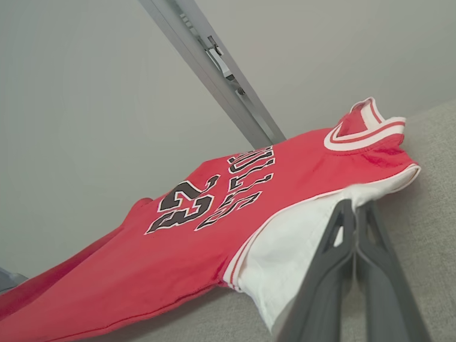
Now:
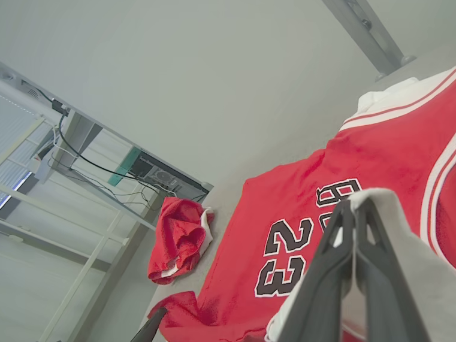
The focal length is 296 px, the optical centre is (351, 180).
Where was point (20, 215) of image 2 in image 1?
out of view
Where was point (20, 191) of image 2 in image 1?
out of view
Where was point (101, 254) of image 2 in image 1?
out of view
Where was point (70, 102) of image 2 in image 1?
out of view
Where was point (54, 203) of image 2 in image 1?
out of view
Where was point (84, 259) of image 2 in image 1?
out of view
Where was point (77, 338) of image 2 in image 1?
out of view
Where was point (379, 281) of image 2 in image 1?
on the gripper
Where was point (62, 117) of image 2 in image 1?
out of view
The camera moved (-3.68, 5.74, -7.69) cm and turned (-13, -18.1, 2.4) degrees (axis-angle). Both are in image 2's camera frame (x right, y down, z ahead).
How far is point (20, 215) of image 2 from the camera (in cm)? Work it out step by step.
Same point in image 1: out of view, so can't triangulate
Depth by eye ≈ 143.6 cm
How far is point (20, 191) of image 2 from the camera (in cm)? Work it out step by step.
Same point in image 1: out of view, so can't triangulate
Depth by eye ≈ 144.4 cm
